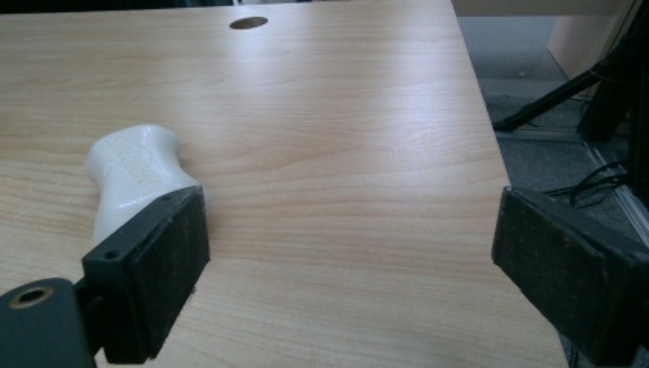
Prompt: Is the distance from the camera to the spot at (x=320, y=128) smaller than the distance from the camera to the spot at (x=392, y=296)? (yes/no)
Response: no

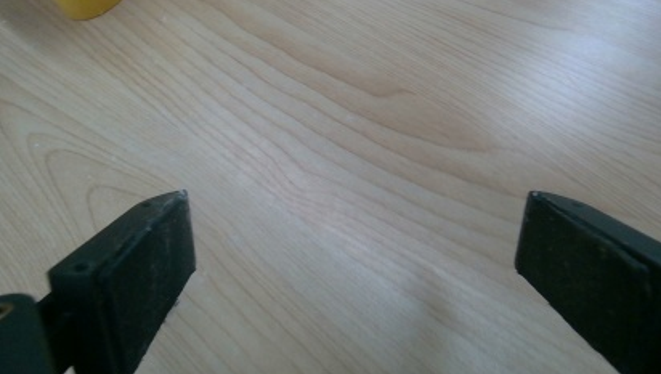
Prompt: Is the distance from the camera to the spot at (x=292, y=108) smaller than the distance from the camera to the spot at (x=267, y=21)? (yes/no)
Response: yes

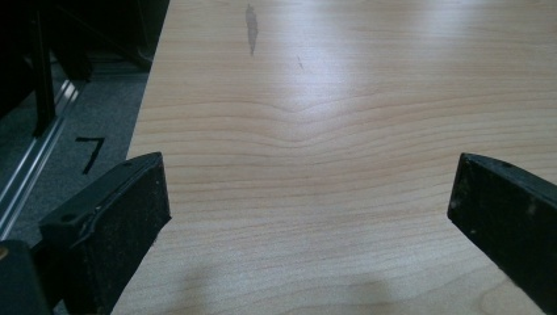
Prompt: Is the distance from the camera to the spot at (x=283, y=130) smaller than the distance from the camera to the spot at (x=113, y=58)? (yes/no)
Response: yes

